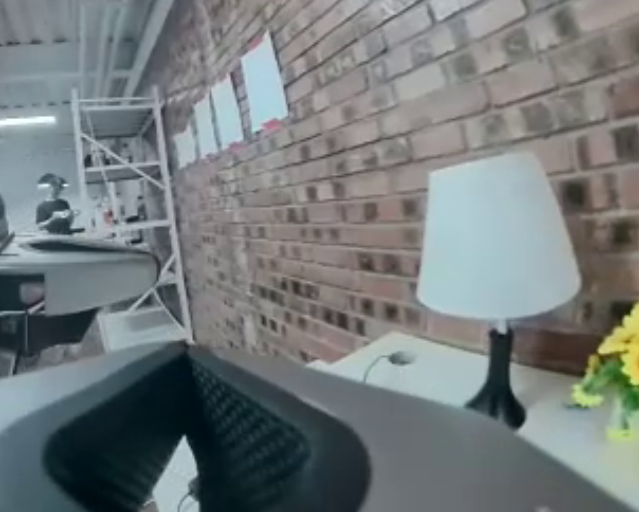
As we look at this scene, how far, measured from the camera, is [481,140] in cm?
56.3

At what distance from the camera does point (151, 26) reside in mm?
1685

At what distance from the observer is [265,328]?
4.298 feet

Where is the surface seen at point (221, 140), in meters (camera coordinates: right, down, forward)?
(-0.402, -0.491, 1.267)

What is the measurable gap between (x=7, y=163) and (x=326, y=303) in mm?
4167

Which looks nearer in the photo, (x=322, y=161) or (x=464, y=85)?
(x=464, y=85)

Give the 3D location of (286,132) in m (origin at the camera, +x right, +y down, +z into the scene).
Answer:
(-0.085, -0.374, 0.942)

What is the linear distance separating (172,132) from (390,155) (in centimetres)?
155.9

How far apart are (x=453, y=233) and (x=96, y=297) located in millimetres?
383

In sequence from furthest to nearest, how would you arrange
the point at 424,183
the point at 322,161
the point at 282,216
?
the point at 282,216
the point at 322,161
the point at 424,183

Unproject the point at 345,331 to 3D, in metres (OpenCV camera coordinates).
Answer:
(0.077, 0.208, 0.954)

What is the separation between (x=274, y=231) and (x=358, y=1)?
2.475 feet

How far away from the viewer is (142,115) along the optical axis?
1.904 metres

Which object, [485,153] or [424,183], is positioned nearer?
[485,153]

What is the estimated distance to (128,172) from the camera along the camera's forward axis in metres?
1.837

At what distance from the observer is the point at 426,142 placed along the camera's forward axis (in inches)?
25.21

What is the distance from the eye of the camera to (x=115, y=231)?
1708mm

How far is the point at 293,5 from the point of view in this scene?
756mm

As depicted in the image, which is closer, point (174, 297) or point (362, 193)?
point (362, 193)

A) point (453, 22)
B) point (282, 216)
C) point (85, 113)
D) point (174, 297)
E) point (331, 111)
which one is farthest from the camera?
point (174, 297)

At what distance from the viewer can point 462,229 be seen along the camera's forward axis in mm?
396

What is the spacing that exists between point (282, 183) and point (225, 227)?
50.7 centimetres

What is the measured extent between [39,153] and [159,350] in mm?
4398
